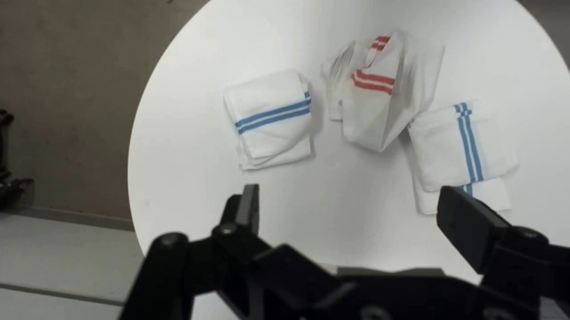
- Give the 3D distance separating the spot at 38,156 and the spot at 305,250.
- The distance separating the spot at 38,156 and the spot at 305,250 is roughly 140.9 cm.
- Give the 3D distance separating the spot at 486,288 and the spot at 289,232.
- The distance separating the spot at 486,288 and the spot at 289,232 is roughly 62.4 cm.
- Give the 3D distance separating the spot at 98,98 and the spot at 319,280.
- The distance separating the spot at 98,98 and the spot at 319,280 is roughly 157.1 cm.
